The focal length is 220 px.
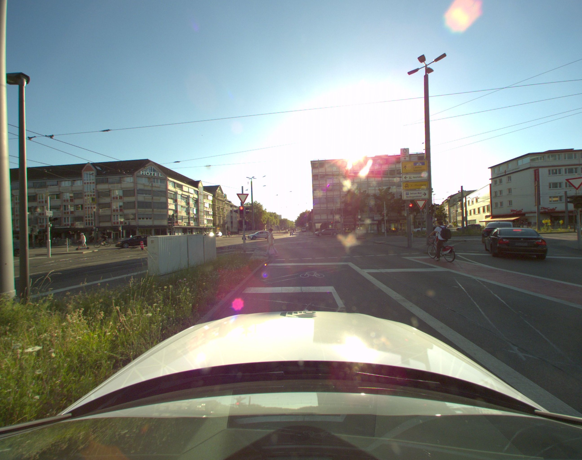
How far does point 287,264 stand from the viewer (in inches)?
366

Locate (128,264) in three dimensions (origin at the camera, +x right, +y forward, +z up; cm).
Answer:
(-828, 1082, -177)

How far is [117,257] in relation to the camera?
1471cm

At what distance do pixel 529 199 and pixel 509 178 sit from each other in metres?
7.55

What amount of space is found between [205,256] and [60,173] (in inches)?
3065

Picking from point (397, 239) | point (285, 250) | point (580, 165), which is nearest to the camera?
point (285, 250)

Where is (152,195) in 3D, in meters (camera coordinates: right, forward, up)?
(-35.64, 54.58, 8.11)

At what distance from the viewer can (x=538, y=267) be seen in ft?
25.6

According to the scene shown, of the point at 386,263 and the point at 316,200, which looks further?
the point at 316,200

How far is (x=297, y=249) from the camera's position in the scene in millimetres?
16133

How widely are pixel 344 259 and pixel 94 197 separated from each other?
66955mm

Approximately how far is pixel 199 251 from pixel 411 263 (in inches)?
326

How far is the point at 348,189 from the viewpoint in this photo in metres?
57.3

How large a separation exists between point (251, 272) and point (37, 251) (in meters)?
26.4

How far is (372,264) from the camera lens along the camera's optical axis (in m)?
9.10

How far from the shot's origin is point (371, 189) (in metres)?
56.7

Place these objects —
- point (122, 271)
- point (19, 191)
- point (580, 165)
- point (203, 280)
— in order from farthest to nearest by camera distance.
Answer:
point (19, 191) > point (580, 165) > point (122, 271) > point (203, 280)

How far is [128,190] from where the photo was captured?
52.6 m

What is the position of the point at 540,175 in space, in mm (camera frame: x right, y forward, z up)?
(50322, 44611, 10689)

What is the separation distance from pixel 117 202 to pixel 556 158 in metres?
98.5

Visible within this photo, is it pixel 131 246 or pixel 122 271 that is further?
pixel 131 246

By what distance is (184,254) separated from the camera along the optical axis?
6943mm

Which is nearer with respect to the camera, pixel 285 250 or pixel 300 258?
pixel 300 258
